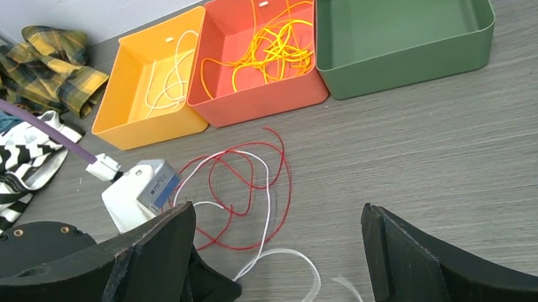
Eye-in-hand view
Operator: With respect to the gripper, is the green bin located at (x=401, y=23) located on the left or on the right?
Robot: Right.
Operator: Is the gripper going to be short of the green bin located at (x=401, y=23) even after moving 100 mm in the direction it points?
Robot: Yes.
